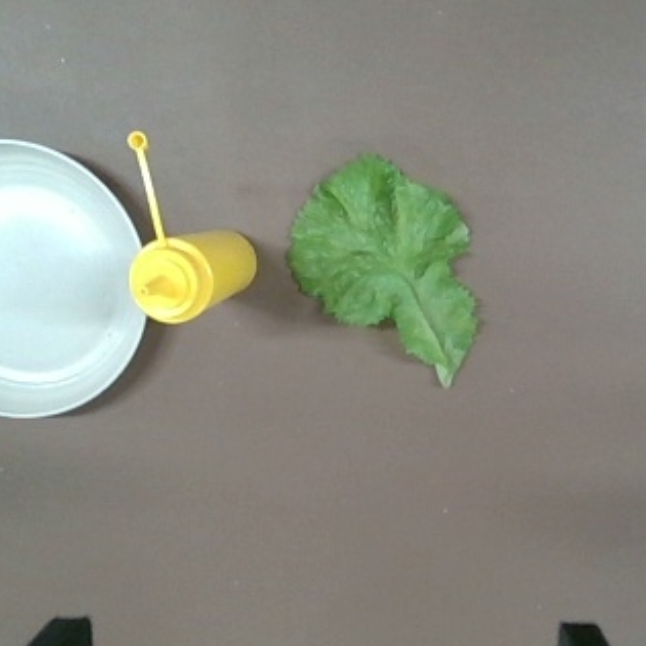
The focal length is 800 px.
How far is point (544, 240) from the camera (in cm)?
56.9
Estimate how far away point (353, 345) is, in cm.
58.7
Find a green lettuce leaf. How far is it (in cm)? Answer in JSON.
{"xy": [386, 257], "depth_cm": 56.1}
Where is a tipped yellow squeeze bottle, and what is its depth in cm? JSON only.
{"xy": [195, 275], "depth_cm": 42.9}
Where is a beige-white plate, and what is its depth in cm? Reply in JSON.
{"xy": [11, 279], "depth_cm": 58.1}
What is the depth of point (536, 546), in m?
0.609
